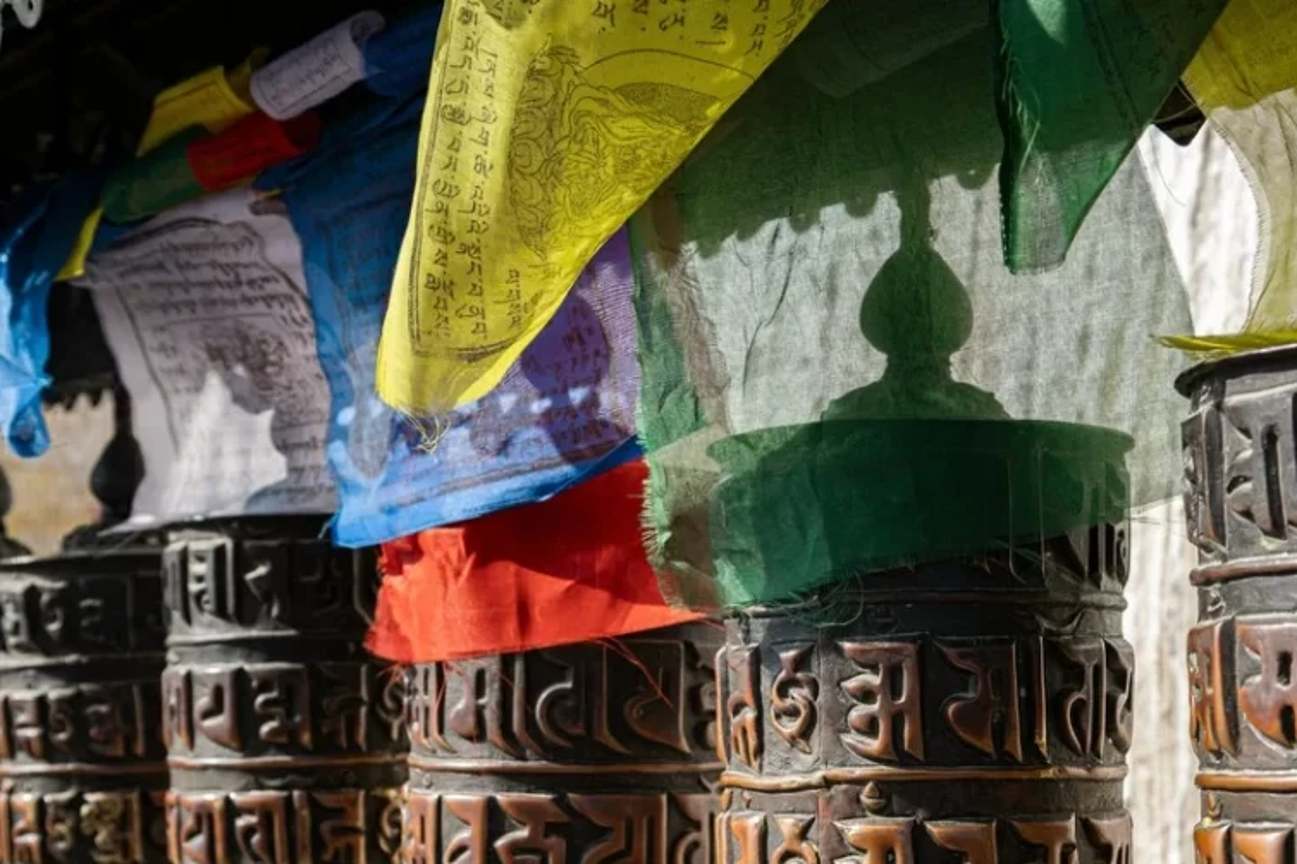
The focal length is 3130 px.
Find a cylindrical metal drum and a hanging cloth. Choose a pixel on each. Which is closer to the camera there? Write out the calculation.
Cylindrical metal drum: pixel (934, 792), depth ≈ 150.4 cm
Hanging cloth: pixel (489, 431), depth ≈ 169.3 cm
Depths: 150.4 < 169.3
Answer: cylindrical metal drum
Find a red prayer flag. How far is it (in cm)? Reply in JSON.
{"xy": [525, 577], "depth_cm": 171.7}
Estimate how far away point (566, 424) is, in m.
1.661
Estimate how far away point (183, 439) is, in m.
2.076
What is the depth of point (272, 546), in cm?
194.0
